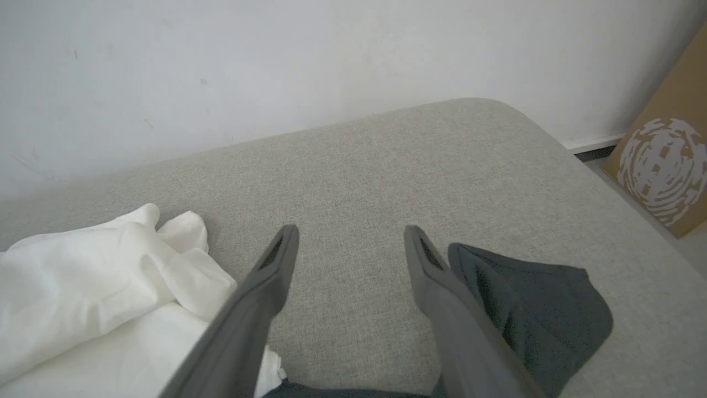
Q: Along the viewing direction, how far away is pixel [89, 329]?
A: 6.6 in.
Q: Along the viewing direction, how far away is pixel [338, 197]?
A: 10.7 in.
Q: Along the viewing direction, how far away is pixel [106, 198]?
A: 12.7 in.
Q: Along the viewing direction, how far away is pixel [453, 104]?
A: 15.8 in.
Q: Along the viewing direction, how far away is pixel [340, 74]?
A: 18.2 in.
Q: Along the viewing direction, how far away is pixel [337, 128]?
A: 15.2 in.
